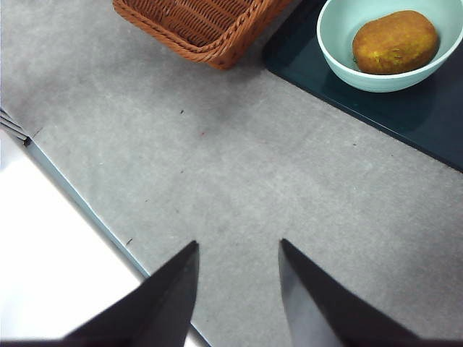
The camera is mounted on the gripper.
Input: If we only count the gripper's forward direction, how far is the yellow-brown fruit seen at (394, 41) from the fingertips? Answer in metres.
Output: Still 0.203 metres.
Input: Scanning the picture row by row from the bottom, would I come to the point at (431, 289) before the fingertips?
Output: Yes.
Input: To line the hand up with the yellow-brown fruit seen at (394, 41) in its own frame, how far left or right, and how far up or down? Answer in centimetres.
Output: Move the gripper 13.6 centimetres to the right and 7.5 centimetres up.
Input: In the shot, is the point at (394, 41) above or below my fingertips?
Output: In the shot, the point at (394, 41) is above the fingertips.
